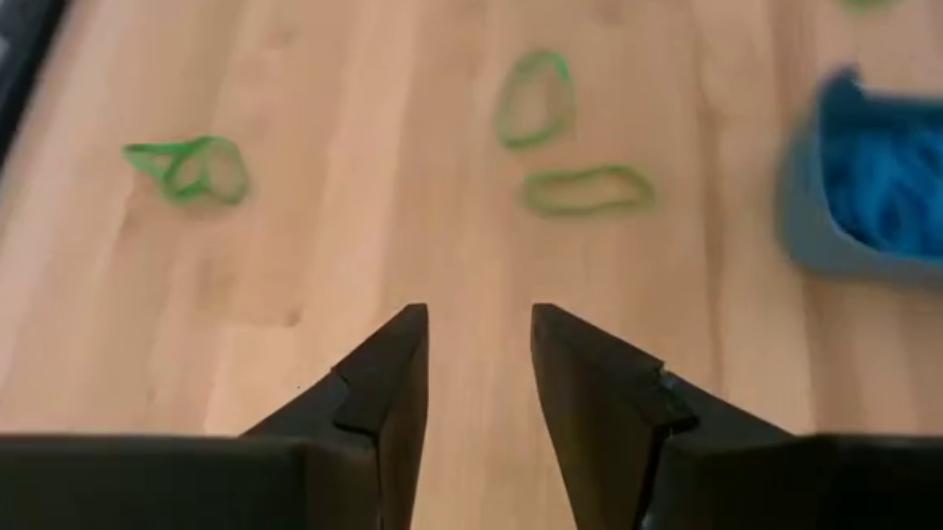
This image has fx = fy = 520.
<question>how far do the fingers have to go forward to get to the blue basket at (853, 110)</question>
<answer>Around 19.1 cm forward.</answer>
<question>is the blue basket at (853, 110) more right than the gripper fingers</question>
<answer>Yes.</answer>
